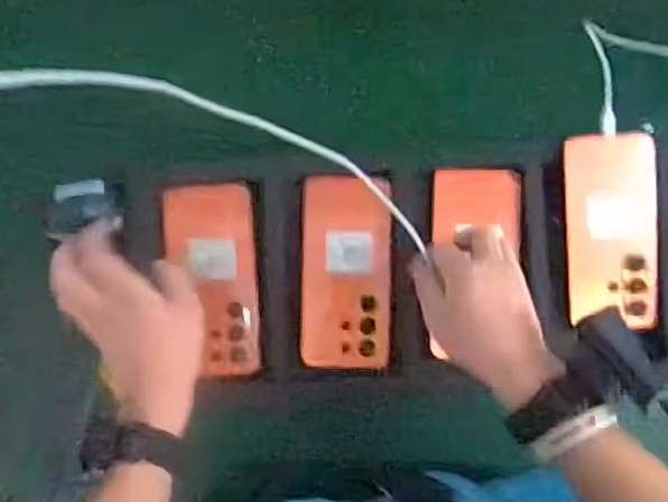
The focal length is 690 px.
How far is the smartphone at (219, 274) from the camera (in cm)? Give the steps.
Opposite edges: (204, 183), (219, 376)
Real size parallel to the image plane: about 17.3 cm
Size in pixels = sqrt((219 - 204)^2 + (376 - 183)^2) = 194 px
Distance from the camera = focal length * real size / size in pixels = 690 * 17.3 / 194 = 61.5 cm
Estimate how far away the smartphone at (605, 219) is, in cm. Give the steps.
Opposite edges: (631, 131), (633, 330)
Real size parallel to the image plane: about 17.6 cm
Size in pixels = sqrt((633 - 631)^2 + (330 - 131)^2) = 199 px
Distance from the camera = focal length * real size / size in pixels = 690 * 17.6 / 199 = 61.0 cm
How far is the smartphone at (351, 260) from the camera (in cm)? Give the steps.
Opposite edges: (348, 177), (344, 369)
Real size parallel to the image plane: about 17.1 cm
Size in pixels = sqrt((348 - 344)^2 + (369 - 177)^2) = 192 px
Distance from the camera = focal length * real size / size in pixels = 690 * 17.1 / 192 = 61.5 cm
